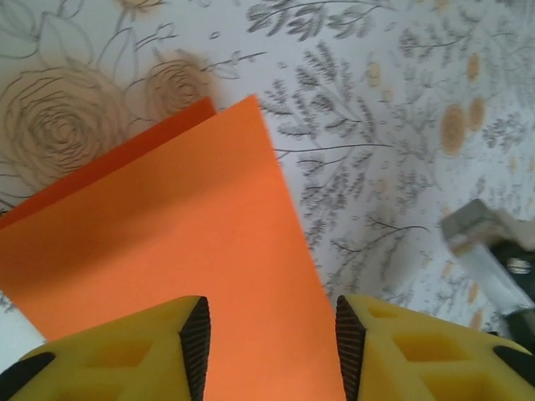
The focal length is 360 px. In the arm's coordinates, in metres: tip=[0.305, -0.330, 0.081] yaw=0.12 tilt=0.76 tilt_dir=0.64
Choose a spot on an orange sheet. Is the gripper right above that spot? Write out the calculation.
Orange sheet: pixel (200, 112)
Spot straight below the gripper: (189, 264)
Error right in the picture ~ 0.014 m
Error up in the picture ~ 0.056 m
Picture right, in the arm's axes = (cos(yaw), sin(yaw)) = (cos(0.12), sin(0.12)) = (0.993, 0.120)
Picture up, in the arm's axes = (-sin(yaw), cos(yaw)) = (-0.120, 0.993)
Move = error right * picture right + error up * picture up = 0.014 * (0.993, 0.120) + 0.056 * (-0.120, 0.993) = (0.007, 0.057) m
New position = tip + move = (0.305, -0.330) + (0.007, 0.057) = (0.312, -0.273) m
Length of the move = sqrt(0.007**2 + 0.057**2) = 0.057 m
Lined up (within 0.02 m)? 0.057 >= 0.02, so no
